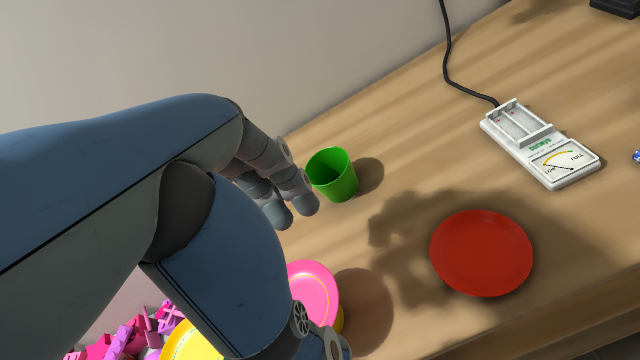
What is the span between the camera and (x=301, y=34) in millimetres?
481

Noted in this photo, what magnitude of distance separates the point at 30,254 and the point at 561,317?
69.0 cm

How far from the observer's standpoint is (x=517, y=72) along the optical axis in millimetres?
430

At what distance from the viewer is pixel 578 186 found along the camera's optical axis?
1.033ft

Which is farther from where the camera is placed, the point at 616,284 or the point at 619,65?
the point at 616,284

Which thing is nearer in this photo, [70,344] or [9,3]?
[70,344]

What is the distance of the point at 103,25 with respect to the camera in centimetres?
40.9

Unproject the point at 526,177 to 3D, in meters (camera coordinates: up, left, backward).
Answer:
(0.003, -0.224, -0.343)

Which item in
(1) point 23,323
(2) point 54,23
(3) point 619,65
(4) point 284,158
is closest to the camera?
(1) point 23,323

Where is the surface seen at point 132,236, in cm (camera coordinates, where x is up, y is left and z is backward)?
(-1.6, 5.2, -8.8)

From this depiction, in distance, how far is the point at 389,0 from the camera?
1.577ft

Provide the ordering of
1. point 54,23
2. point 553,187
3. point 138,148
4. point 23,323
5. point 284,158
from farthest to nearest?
point 54,23, point 553,187, point 284,158, point 138,148, point 23,323

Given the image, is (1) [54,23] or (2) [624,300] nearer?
(1) [54,23]

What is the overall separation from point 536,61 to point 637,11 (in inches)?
4.53

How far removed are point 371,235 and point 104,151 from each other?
0.332 meters

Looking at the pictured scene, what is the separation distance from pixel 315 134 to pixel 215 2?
242 mm

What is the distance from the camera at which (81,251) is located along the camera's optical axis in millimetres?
73

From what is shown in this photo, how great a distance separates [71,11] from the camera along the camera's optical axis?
0.391m

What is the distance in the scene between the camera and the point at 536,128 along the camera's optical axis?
1.173 feet

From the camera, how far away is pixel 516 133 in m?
0.365

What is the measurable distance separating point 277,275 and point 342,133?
0.408m

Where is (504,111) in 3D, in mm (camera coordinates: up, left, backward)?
(83, -223, -382)

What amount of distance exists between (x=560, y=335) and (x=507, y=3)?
1.808 ft
